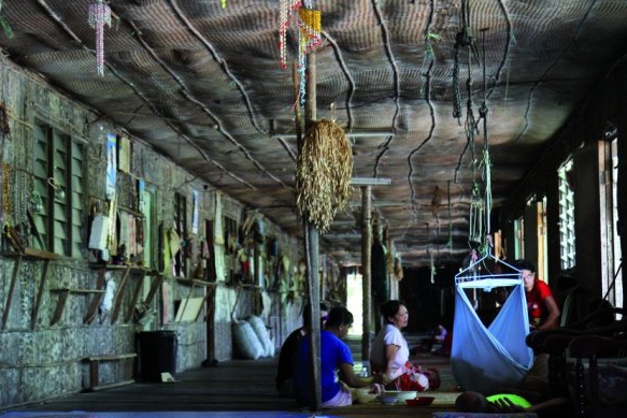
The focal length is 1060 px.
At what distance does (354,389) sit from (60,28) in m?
3.84

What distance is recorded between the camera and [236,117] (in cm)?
1202

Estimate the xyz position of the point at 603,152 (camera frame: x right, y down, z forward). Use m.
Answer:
(2.89, -0.57, 10.75)

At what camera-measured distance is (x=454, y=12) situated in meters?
8.24

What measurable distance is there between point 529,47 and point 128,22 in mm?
3466

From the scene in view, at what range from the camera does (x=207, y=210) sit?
17724mm

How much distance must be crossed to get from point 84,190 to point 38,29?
10.0 feet

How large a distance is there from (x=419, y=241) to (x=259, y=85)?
61.7 feet

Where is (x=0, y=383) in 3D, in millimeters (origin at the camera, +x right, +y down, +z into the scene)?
(-2571, 1433, 8680)

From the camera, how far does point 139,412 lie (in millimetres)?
8756

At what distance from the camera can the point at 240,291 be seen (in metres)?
20.0

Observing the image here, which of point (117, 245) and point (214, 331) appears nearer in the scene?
point (117, 245)

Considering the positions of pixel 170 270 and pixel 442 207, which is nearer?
pixel 170 270

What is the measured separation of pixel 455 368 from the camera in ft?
26.7

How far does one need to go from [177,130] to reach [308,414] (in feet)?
17.6

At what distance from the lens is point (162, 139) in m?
13.4

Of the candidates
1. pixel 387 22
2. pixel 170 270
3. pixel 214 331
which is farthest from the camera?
pixel 214 331

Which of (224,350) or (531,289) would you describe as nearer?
(531,289)

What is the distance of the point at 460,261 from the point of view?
36145 mm

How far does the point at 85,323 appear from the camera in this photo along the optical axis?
11139 millimetres

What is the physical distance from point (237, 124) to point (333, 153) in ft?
14.4

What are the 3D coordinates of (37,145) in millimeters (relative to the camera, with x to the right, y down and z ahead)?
(-2614, -599, 9954)

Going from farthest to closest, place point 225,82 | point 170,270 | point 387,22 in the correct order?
point 170,270, point 225,82, point 387,22
